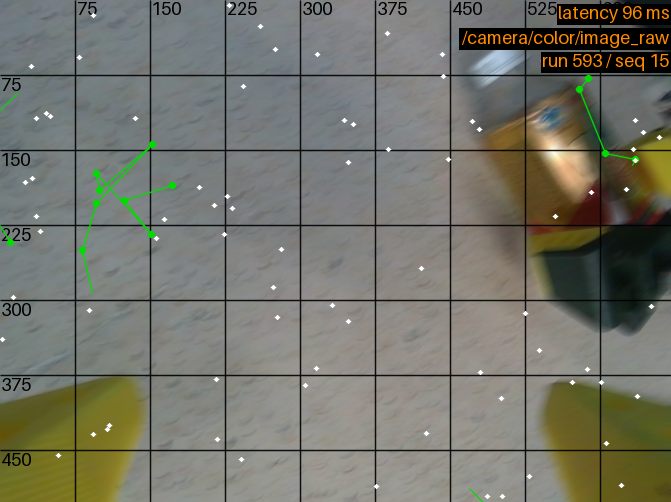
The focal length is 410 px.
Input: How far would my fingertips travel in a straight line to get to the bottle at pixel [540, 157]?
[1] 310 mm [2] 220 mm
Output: 2
